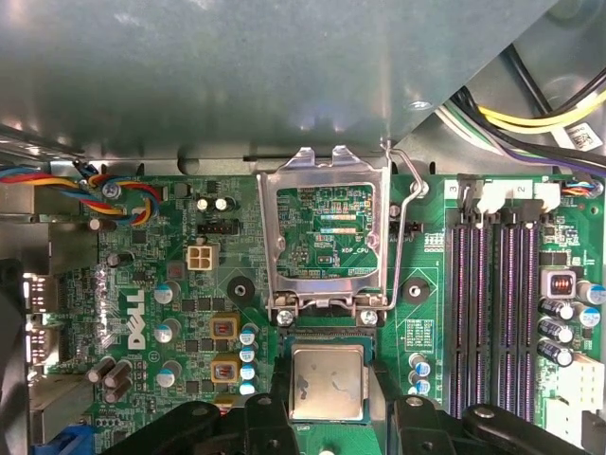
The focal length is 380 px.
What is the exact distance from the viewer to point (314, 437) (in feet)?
0.534

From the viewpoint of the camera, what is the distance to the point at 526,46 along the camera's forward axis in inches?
6.48

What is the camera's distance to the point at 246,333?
0.154 meters

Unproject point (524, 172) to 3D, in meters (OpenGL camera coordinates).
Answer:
(0.097, 0.027, -0.163)

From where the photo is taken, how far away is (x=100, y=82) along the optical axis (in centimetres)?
7.6

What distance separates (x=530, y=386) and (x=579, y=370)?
0.019m

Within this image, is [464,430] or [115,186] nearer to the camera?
[464,430]

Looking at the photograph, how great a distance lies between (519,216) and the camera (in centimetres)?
14.2

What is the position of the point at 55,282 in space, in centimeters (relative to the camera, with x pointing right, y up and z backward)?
(-10.6, -2.1, -15.8)

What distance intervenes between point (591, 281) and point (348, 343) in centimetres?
10.7

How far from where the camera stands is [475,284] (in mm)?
153

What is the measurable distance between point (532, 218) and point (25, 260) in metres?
0.184

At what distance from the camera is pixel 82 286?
0.163 meters

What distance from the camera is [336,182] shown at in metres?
0.135

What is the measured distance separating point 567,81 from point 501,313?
4.22 inches

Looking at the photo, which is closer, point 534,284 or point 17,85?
point 17,85

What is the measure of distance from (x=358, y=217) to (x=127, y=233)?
3.93 inches

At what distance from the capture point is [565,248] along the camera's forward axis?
0.517 ft

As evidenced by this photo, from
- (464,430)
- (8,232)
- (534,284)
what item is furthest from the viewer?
(534,284)

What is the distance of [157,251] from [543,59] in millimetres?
190

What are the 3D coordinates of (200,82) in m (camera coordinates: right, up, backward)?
(-0.021, 0.030, -0.075)

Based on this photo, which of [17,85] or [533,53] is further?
[533,53]

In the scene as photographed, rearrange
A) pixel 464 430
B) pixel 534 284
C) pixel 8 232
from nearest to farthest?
pixel 464 430 < pixel 8 232 < pixel 534 284
